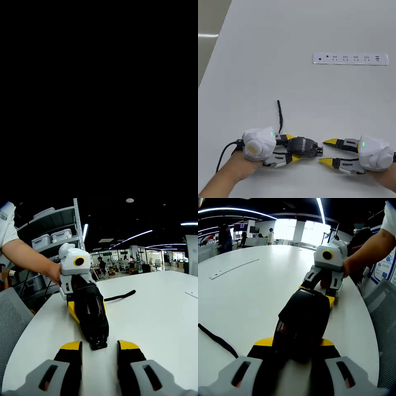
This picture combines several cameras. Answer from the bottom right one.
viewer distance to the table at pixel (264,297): 19.5 cm
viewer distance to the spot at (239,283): 22.0 cm
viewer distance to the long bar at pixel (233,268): 29.7 cm
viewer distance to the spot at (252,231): 277.5 cm
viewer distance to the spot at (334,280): 19.9 cm
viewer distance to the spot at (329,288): 19.1 cm
